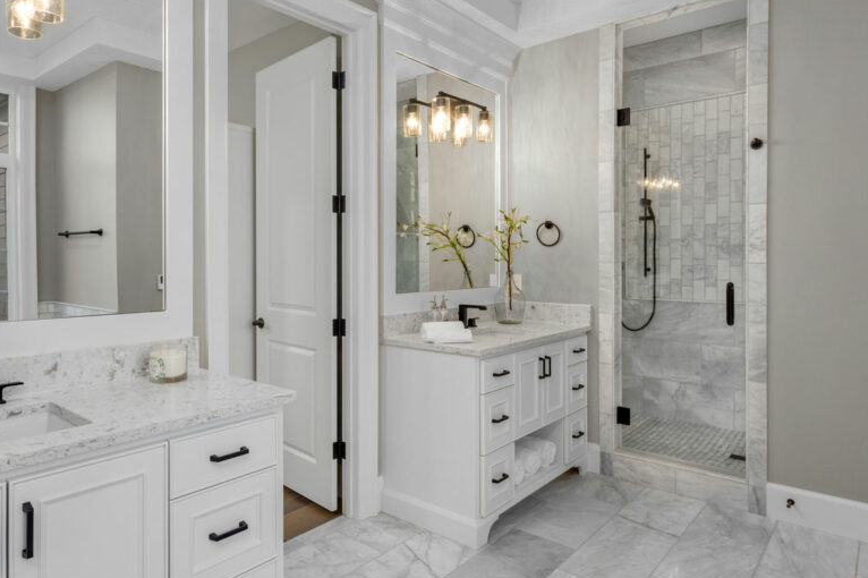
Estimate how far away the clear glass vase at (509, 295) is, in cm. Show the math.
Endpoints: (512, 272), (506, 324)
Real size ≈ 33.1 cm
Size in the image = √((512 − 506)² + (324 − 272)²) = 52 px
Focal length ≈ 600 px
Depth = focal length × real size ÷ size in the image = 600 × 33.1 ÷ 52 = 381.9 cm
